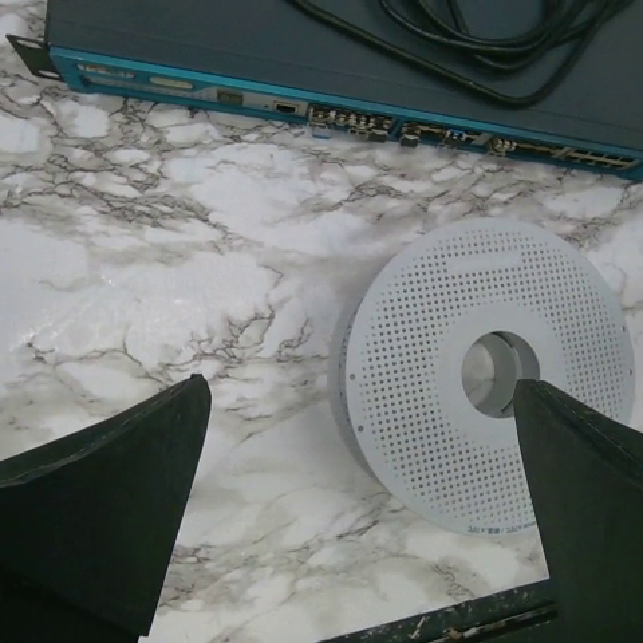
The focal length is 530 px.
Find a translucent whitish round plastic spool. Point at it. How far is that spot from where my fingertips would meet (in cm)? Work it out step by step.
Where the fingertips would meet: pixel (365, 394), depth ≈ 14.9 cm
Translucent whitish round plastic spool: pixel (501, 287), depth ≈ 33.1 cm
Ahead = object depth - fingertip depth = 33.1 - 14.9 = 18.2 cm
Right of the fingertips ≈ 7.8 cm
Down from the fingertips ≈ -4.4 cm
Distance = sqrt(ahead^2 + right^2 + down^2) = sqrt(18.2^2 + 7.8^2 + (-4.4)^2) = 20.3 cm
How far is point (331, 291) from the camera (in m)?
0.369
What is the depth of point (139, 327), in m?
0.334
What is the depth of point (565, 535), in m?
0.111
